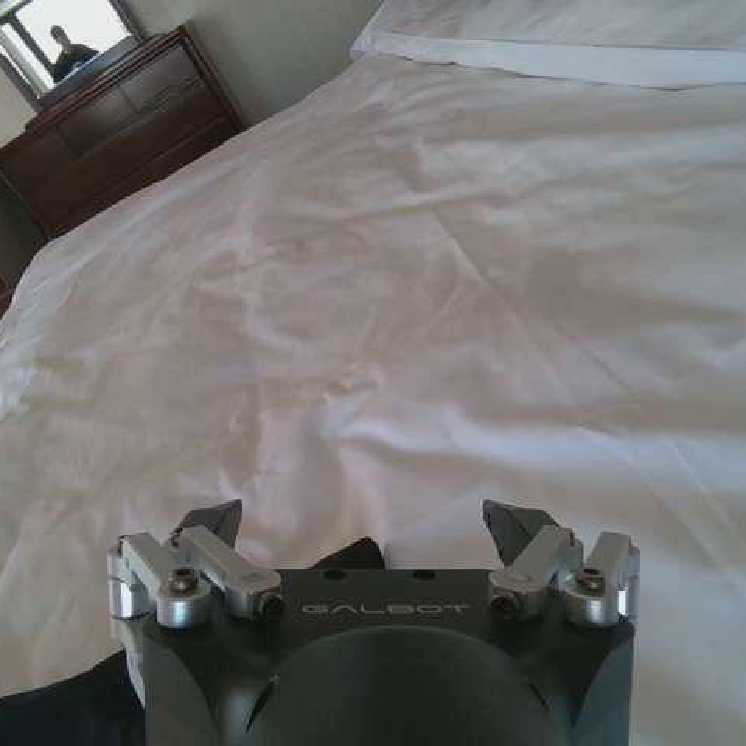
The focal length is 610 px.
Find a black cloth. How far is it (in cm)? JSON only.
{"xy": [81, 53], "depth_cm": 308.0}
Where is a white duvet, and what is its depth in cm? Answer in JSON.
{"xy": [446, 288], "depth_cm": 56.5}
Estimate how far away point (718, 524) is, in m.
0.280
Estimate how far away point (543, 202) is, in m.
0.567
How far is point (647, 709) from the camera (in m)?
0.250
